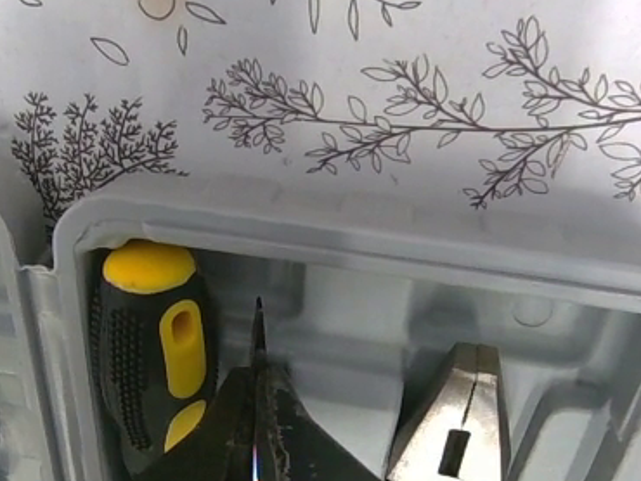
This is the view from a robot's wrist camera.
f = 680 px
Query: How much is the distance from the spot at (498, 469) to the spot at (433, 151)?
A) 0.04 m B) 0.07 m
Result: B
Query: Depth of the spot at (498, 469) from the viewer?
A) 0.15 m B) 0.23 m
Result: A
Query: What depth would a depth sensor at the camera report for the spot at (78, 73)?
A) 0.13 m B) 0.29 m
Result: A
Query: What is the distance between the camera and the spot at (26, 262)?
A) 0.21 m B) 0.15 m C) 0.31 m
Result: B
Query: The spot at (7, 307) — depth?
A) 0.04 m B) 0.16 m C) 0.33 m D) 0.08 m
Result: B
